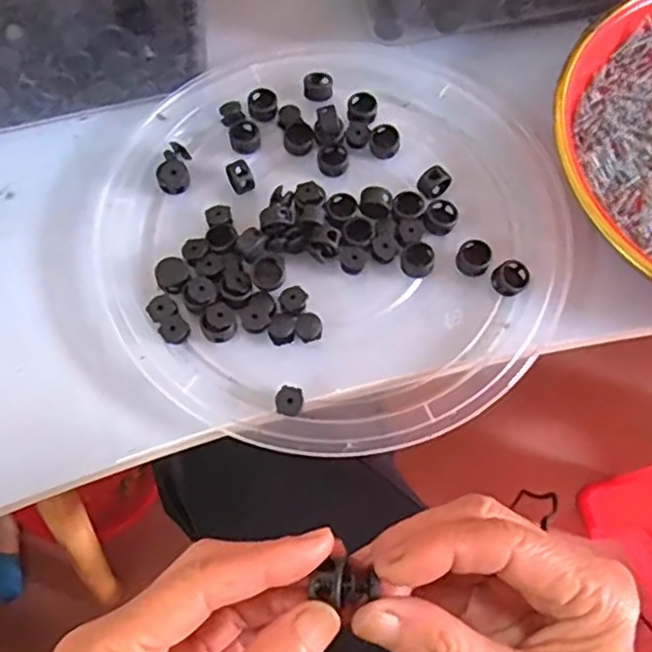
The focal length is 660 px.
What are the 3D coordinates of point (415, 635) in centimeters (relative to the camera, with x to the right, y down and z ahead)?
(2.7, 9.5, 20.2)

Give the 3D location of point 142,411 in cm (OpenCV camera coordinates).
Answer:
(-8.6, 4.0, 30.8)

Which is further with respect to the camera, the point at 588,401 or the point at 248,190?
the point at 588,401

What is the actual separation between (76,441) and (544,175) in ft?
0.893

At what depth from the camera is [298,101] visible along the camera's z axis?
37.8cm

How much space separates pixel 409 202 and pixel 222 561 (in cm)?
21.6

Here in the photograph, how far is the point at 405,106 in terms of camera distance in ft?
1.255

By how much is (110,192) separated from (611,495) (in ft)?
2.558

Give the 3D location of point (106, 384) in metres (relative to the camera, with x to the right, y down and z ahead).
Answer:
(-0.106, 0.028, 0.316)

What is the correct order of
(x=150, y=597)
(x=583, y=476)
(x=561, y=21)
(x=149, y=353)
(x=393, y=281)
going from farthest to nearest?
(x=583, y=476), (x=561, y=21), (x=393, y=281), (x=149, y=353), (x=150, y=597)

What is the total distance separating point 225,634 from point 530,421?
0.923 m

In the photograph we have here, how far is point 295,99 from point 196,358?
0.163 m

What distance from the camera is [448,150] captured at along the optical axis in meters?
0.369

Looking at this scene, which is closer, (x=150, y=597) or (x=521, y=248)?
(x=150, y=597)

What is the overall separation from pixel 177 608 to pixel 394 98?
0.986 feet

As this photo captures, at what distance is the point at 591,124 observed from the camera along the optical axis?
14.22 inches

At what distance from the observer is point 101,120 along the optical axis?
1.246 ft

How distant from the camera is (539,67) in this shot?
17.33 inches

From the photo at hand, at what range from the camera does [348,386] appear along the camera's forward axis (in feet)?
1.048

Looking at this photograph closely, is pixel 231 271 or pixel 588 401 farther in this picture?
pixel 588 401

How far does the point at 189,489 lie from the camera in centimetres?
38.1

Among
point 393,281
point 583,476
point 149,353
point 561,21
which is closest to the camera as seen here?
point 149,353

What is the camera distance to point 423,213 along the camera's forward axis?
0.341m
